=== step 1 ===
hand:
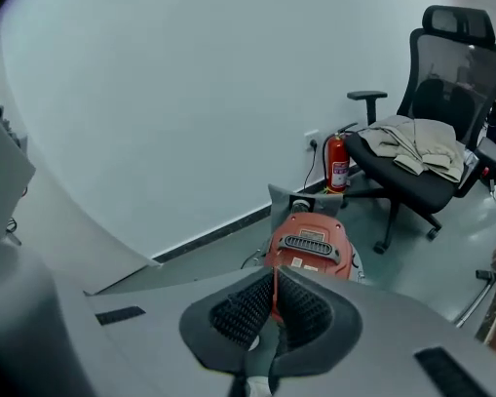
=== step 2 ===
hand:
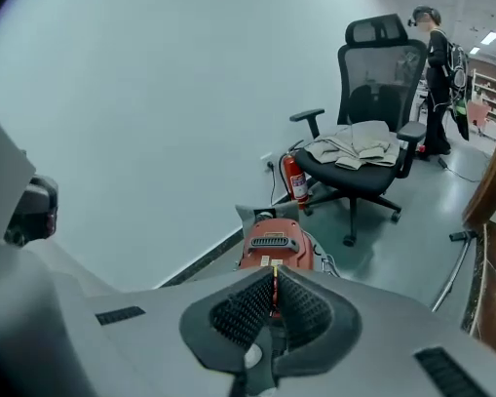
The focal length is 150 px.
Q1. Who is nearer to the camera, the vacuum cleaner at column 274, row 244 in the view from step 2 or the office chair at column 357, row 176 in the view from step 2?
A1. vacuum cleaner

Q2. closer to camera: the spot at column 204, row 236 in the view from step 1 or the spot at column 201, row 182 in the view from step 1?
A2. spot at column 201, row 182 in the view from step 1

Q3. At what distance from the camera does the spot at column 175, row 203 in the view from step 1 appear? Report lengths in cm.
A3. 79.4

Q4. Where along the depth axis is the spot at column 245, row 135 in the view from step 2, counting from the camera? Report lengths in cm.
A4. 79.6

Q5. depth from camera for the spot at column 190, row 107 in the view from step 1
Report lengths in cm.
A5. 52.9

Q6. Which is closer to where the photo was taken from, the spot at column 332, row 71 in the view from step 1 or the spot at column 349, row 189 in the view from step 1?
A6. spot at column 332, row 71 in the view from step 1

